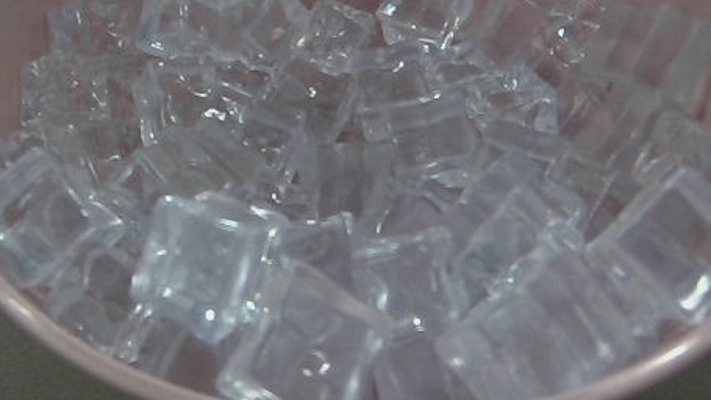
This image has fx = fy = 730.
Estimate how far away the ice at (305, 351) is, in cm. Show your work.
Physical size: about 2.5 cm
Endpoints: (251, 323), (369, 384)
Size in pixels = sqrt((369 - 251)^2 + (384 - 323)^2) = 133 px
Depth = focal length * physical size / size in pixels = 730 * 2.5 / 133 = 13.7 cm
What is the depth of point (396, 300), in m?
0.155
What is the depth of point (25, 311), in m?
0.124
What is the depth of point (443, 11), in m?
0.226
